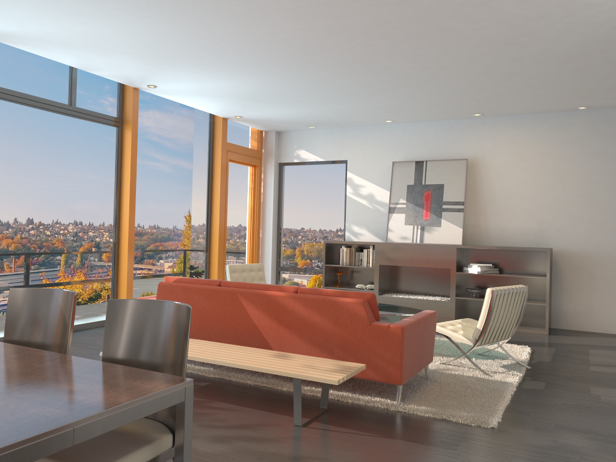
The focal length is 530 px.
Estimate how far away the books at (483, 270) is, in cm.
777.5
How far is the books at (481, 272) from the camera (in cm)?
777.5
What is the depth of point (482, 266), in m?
7.766
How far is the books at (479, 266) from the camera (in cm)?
777.6
